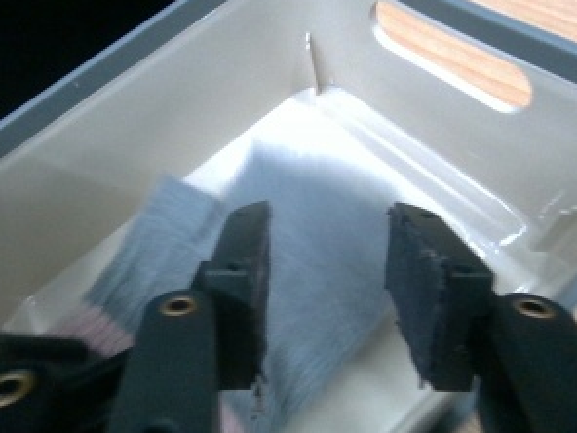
Say the depth of the surface at [32, 192].
1: 7.8 inches 2: 4.7 inches 3: 22.0 inches 4: 13.1 inches

1

Next, the distance between the surface at [423, 199] and the surface at [225, 303].
1: 11.7 inches 2: 3.6 inches 3: 6.5 inches

3

Tell me the depth offset from the surface at [59, 346] to the surface at [423, 199].
1: 2.5 inches 2: 3.9 inches

2

